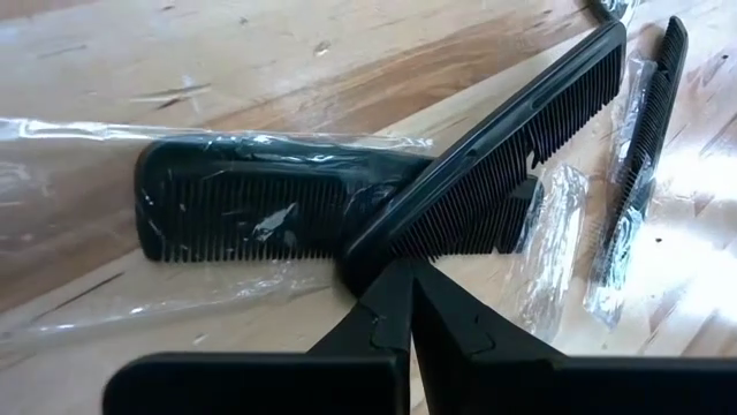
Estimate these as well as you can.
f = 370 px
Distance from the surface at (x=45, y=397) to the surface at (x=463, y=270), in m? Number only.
0.111
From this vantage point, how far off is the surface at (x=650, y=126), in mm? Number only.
172
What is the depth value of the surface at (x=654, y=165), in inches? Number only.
7.0
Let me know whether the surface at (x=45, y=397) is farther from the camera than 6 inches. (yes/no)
No.
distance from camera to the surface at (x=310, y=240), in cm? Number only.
9.5
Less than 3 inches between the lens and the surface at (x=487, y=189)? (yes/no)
No.
